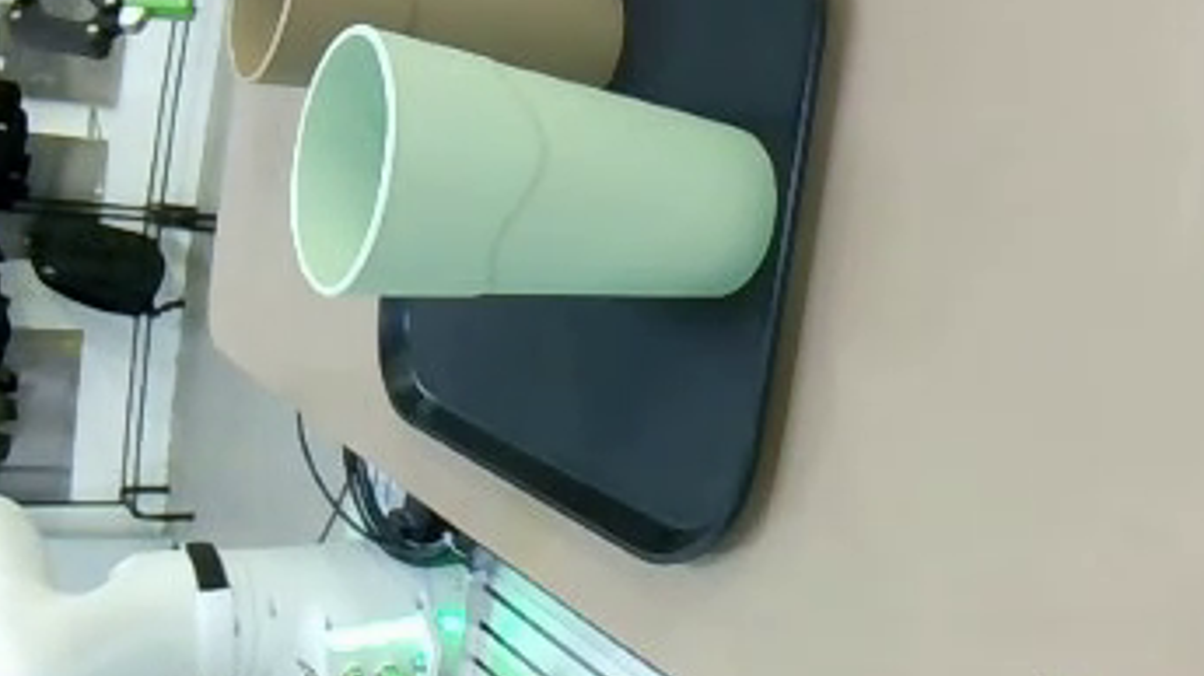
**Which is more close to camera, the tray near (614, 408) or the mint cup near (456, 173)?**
mint cup

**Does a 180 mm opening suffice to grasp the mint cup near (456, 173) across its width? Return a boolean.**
true

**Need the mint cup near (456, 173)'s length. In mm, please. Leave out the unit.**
170

